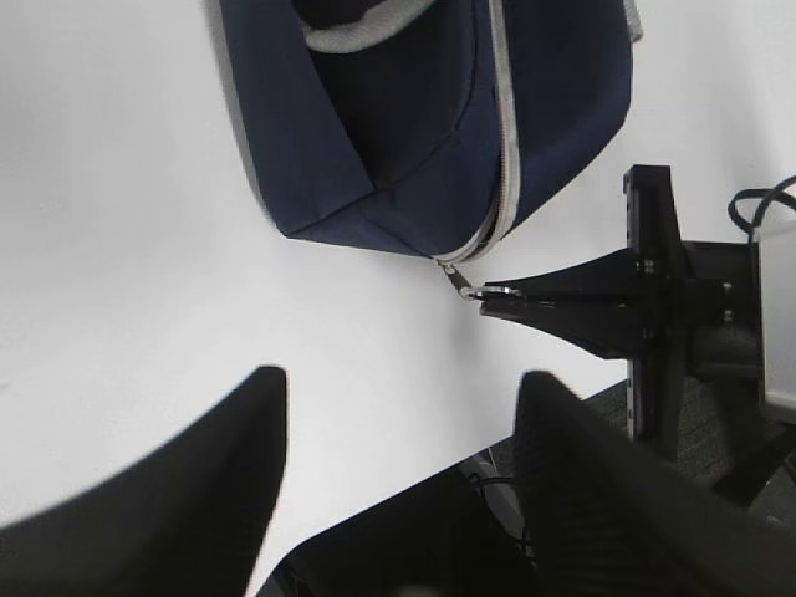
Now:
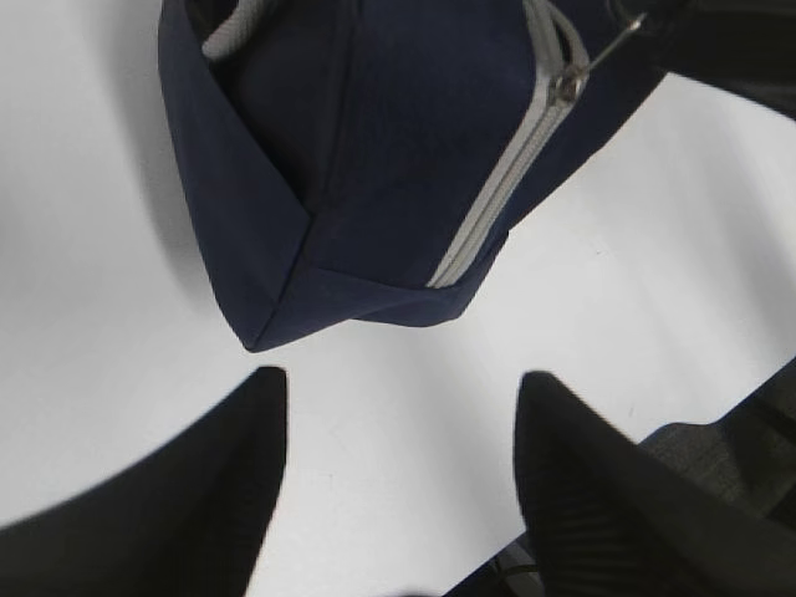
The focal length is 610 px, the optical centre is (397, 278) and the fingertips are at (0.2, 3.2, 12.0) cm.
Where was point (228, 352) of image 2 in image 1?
[261, 234]
